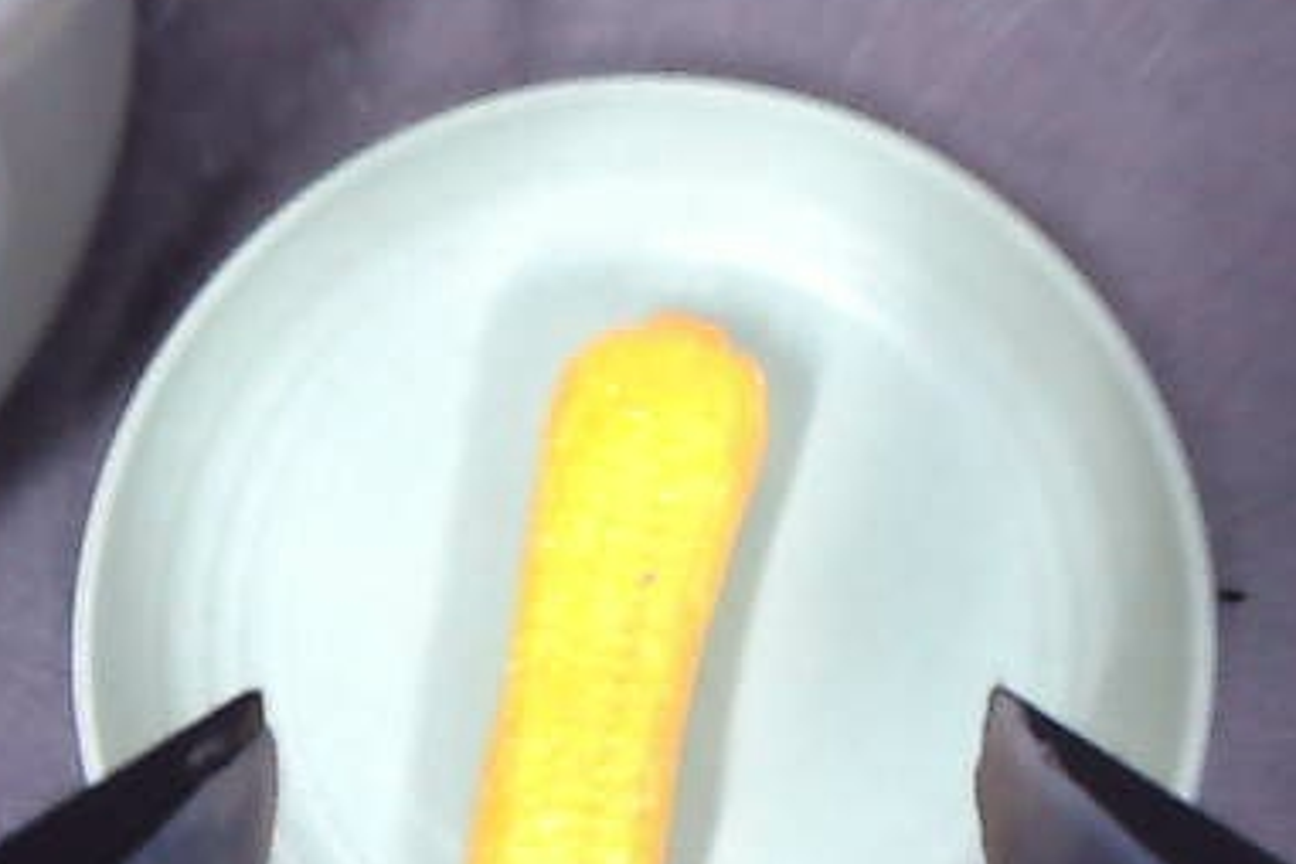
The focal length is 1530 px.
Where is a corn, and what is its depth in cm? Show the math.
Pixel: (654, 437)
Endpoints: (505, 687), (681, 727)
Span in pixels = sqrt((681 - 505)**2 + (727 - 687)**2) = 180 px
Physical span ~ 3.0 cm
Distance from the camera = focal length * physical span / span in pixels = 1530 * 3.0 / 180 = 25.5 cm
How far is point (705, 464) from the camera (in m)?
0.26
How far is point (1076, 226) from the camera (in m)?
0.31
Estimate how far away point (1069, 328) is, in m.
0.28
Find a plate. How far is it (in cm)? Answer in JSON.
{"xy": [971, 515], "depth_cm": 29.4}
